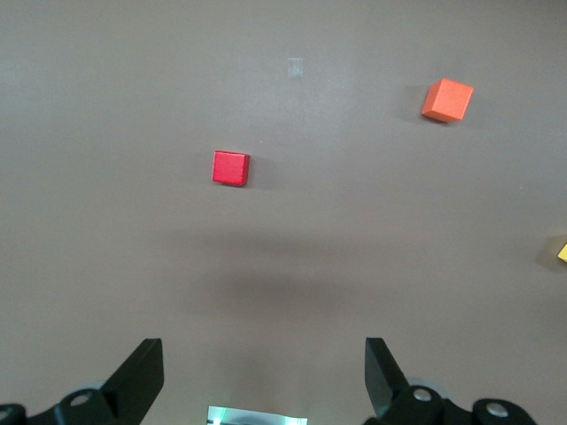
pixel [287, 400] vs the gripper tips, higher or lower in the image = Lower
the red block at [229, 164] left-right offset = 3.2 inches left
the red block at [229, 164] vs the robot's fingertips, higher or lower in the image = Higher
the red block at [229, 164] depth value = 21.3 inches
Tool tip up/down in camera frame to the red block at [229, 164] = Up
